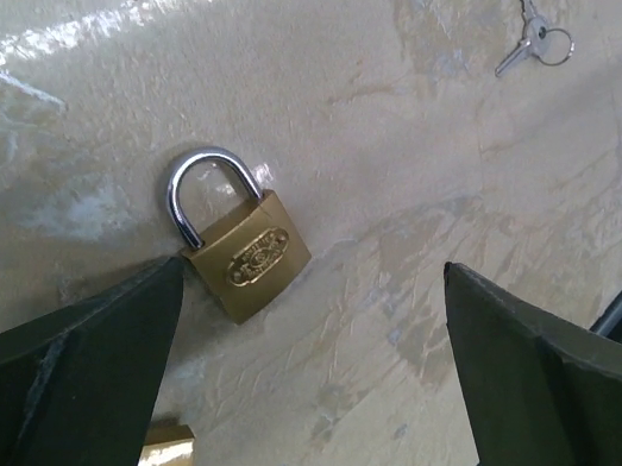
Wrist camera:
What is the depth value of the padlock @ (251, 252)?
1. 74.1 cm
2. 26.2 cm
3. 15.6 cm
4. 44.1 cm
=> 3.
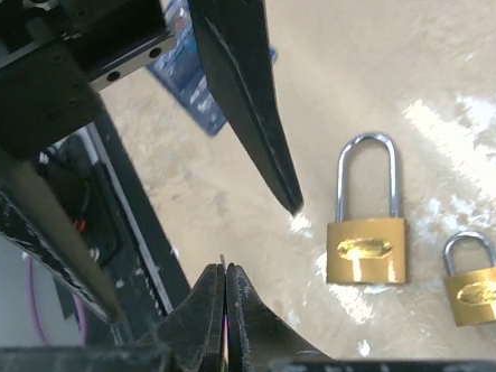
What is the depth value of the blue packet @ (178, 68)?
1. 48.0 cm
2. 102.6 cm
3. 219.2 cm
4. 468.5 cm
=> 1.
